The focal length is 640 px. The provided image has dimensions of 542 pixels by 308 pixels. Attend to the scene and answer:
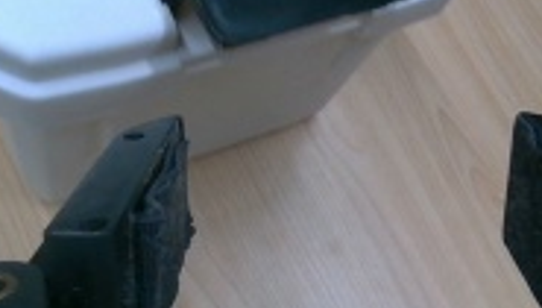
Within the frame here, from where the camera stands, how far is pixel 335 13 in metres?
0.17

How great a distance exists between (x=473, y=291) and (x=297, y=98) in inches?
5.60

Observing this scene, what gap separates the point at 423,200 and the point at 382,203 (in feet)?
0.08

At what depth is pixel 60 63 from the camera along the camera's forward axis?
0.17 metres

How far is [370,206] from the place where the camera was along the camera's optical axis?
1.106ft

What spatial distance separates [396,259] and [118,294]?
10.81 inches

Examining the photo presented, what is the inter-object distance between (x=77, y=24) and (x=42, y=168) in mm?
95

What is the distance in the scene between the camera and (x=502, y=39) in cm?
40.8

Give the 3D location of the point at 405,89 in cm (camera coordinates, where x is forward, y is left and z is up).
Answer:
(37.2, -8.0, 3.8)

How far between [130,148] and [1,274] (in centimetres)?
2.8

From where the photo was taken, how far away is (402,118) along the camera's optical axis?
364mm

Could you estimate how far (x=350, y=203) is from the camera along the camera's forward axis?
13.16 inches

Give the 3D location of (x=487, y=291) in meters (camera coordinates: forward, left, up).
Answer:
(0.338, -0.115, -0.073)

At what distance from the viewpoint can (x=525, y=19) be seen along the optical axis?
1.380 feet

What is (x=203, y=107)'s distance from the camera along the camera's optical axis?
0.827 feet

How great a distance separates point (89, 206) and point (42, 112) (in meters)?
0.12

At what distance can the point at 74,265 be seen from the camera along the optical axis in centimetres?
6.9

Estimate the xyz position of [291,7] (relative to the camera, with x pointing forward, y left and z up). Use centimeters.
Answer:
(16.9, -0.6, 3.9)
